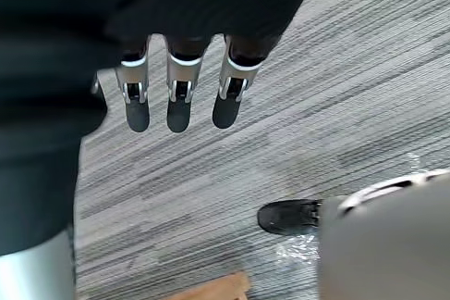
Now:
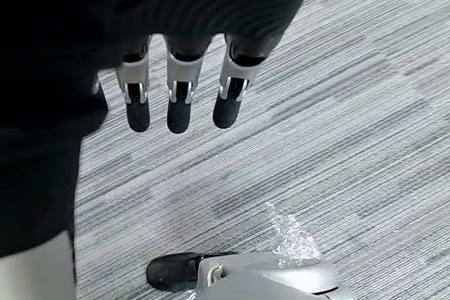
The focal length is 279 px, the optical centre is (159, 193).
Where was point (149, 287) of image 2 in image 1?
[259, 228]
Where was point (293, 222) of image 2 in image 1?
hidden
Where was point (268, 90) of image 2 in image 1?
[431, 16]
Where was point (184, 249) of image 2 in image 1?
[300, 196]
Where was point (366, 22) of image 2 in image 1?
out of view
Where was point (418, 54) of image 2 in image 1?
out of view
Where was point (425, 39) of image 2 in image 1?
out of view
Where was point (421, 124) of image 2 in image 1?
out of view
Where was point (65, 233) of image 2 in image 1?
on the gripper
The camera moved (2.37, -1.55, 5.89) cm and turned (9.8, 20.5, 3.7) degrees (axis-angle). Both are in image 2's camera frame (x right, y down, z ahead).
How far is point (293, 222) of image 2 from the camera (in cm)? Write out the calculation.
In image 1: hidden, so can't triangulate
Depth ≈ 56.4 cm
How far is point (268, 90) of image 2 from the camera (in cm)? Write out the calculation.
In image 1: (431, 16)
Lens distortion: too large to triangulate
Depth ≈ 65.3 cm
